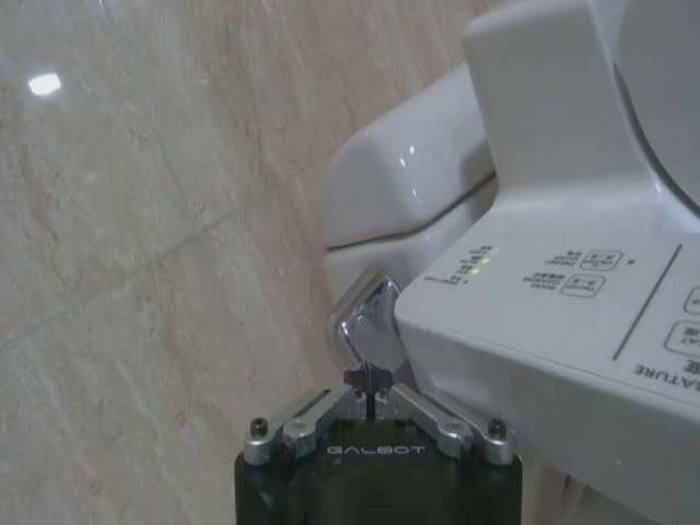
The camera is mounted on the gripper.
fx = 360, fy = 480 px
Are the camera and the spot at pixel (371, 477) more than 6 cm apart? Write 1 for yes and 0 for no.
1
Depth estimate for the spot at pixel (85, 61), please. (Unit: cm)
25.1 cm
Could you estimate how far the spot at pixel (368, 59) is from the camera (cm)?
36.7 cm
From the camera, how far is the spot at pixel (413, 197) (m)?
0.256 m
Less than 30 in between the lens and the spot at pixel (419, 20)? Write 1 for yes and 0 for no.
1
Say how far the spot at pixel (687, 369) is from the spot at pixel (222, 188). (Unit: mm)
284 mm
